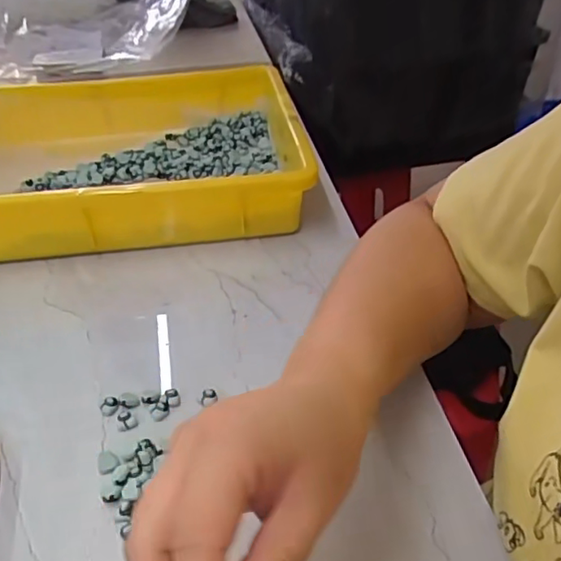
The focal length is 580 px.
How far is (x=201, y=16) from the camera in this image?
95.4 centimetres

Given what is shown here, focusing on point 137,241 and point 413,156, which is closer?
point 137,241

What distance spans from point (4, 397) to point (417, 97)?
3.018 ft

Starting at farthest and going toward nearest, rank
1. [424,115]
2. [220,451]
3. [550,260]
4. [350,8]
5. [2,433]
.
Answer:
1. [424,115]
2. [350,8]
3. [2,433]
4. [550,260]
5. [220,451]

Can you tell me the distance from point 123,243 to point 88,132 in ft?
0.722

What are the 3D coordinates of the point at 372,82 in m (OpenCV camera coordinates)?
(0.151, -0.325, 1.030)

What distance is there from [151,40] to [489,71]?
2.006ft

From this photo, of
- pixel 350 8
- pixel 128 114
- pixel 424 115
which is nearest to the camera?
pixel 128 114

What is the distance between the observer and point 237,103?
0.652m

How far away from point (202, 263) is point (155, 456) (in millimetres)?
197

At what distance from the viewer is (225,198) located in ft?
1.521

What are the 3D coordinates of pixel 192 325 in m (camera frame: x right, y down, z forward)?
(-0.065, 0.034, 0.421)

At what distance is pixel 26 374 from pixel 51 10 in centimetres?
80.1

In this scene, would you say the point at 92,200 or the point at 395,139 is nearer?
the point at 92,200

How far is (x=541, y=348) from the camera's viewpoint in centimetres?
29.7

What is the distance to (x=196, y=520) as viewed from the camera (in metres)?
0.177

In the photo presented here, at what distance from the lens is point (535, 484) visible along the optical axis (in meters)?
0.268

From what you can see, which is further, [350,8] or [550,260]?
[350,8]

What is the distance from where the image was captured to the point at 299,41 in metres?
1.045

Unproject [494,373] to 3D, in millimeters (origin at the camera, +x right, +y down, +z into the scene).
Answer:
(285, 127, 784)

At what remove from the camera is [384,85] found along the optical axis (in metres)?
1.041

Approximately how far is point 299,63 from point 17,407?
0.853 metres

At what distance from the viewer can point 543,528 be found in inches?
10.13
